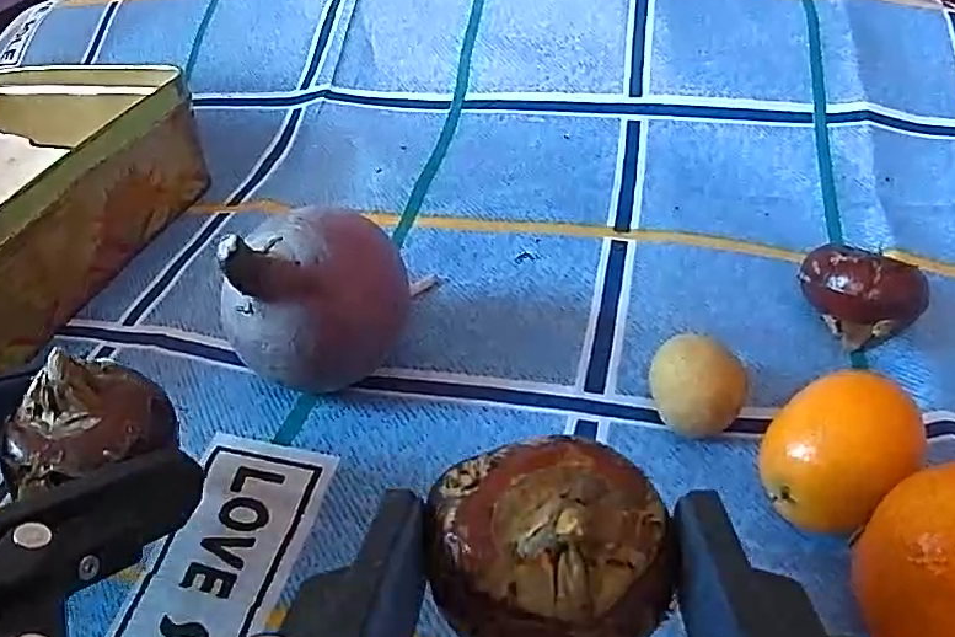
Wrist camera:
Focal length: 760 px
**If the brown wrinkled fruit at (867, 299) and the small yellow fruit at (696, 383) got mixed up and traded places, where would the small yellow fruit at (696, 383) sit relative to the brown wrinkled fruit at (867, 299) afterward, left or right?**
Right

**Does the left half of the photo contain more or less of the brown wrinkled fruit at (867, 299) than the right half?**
Less

